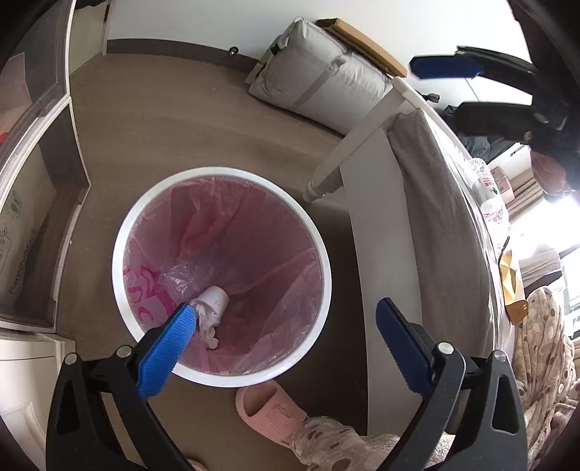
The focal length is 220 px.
the grey bag at (319,80)/the pink bag at (254,232) closer to camera	The pink bag.
depth to the brown floor at (174,120)	24 inches.
point (321,255) vs the pink slipper at (272,406) closest	Point (321,255).
sensor-to-white cup at (217,298) distance	15 inches.
closer to viewer the white bed at (381,203) vs the bin at (326,268)	The bin.
nearest pick (point (162,188), point (177,154))	Point (162,188).
distant one of point (272,210), point (413,337)	Point (272,210).
point (377,232) depth (from camera)	15 inches.
